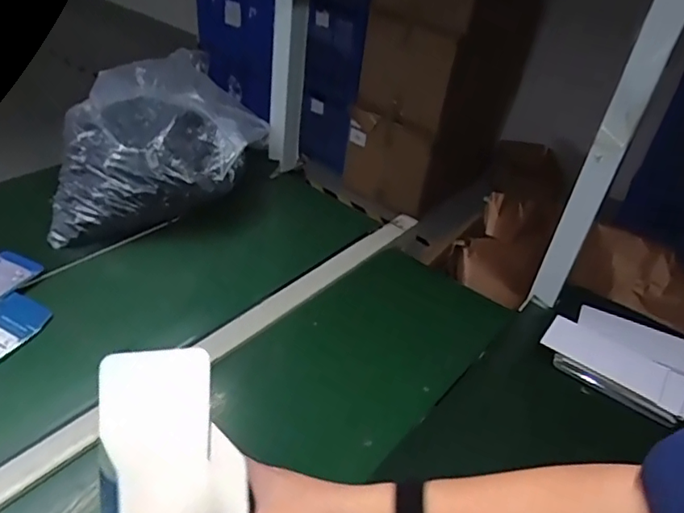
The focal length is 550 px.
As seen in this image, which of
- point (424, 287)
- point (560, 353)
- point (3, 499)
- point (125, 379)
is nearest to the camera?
point (125, 379)

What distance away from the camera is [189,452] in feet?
1.353

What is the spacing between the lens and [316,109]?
7.035 ft

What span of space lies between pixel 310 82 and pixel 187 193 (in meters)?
1.323

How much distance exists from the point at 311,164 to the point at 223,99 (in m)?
1.113

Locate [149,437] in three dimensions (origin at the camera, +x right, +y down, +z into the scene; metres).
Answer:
(-0.139, 0.131, 0.397)

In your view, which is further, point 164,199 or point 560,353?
point 164,199

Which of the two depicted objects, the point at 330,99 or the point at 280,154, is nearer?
the point at 280,154

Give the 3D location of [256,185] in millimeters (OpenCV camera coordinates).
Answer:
(-151, -126, 979)

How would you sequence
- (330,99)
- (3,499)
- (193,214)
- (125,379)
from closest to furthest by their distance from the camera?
(125,379) < (3,499) < (193,214) < (330,99)

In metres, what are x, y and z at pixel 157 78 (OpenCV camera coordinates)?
(-0.313, -0.302, 0.934)

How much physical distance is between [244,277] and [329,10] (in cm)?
114.5

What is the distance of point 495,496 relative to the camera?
1.176 feet

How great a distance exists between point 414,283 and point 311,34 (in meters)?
1.351

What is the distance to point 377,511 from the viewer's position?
1.219 ft

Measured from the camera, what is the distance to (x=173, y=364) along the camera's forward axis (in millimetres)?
411

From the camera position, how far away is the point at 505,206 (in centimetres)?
108.9

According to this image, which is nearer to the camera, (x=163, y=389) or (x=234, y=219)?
(x=163, y=389)

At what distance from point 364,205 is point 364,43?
57.5 cm

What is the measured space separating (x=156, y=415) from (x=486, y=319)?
53.5cm

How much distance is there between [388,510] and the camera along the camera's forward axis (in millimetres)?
372

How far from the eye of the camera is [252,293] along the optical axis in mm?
1077

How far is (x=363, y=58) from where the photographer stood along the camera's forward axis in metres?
1.933
